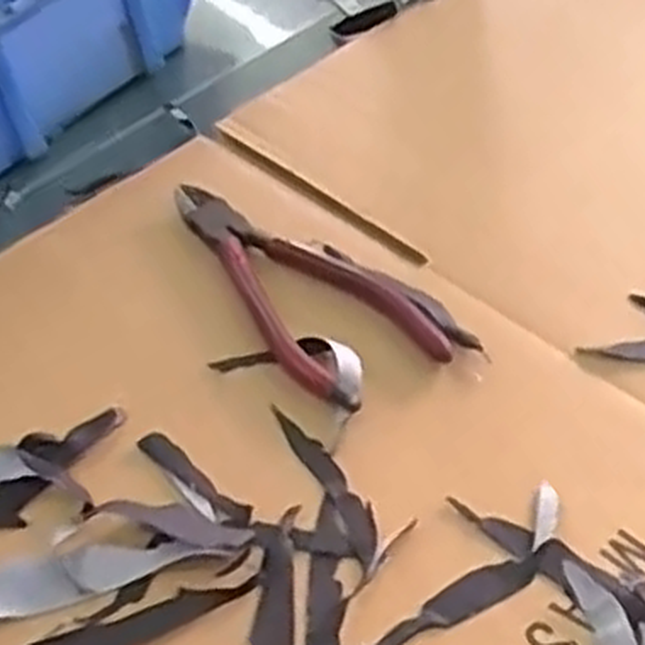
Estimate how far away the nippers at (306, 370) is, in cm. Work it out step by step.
Edge pixels: (178, 213), (451, 357)
Actual size ≈ 13.0 cm
Size in pixels = √((451 - 178)² + (357 - 213)²) = 309 px
Focal length ≈ 1060 px
Distance = focal length · actual size / size in pixels = 1060 · 13.0 / 309 = 44.6 cm
